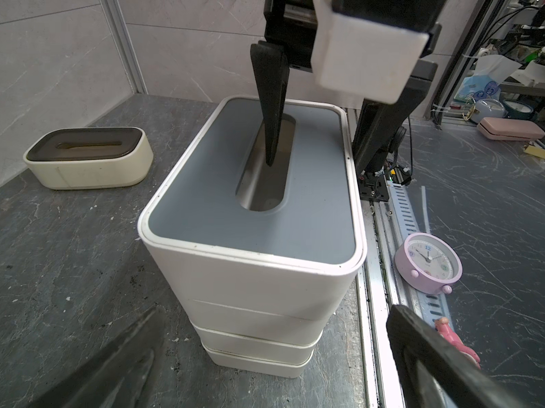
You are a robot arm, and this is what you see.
the top box near (221, 226) distance to camera (inches) ... 4.5
more remote of the spot at (292, 155) and the spot at (252, 364) ... spot at (252, 364)
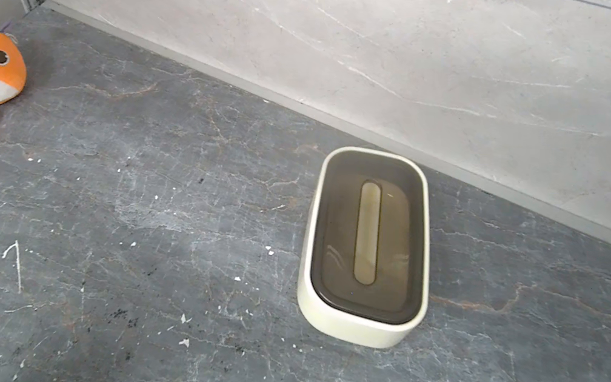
the brown lid near (363, 246) distance to camera (inches) ... 17.9
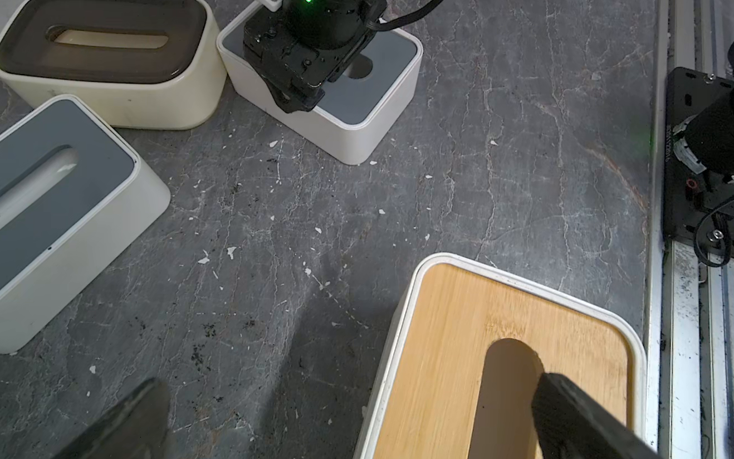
the tan-lidded tissue box near (444, 395) distance to camera (inches) ... 7.7
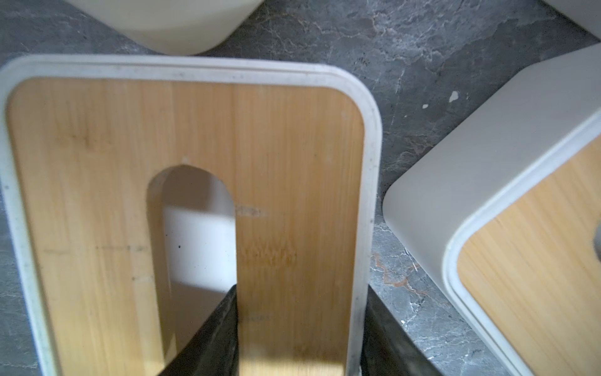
the tan wood lid near (286, 163) distance to camera (inches) ... 2.6
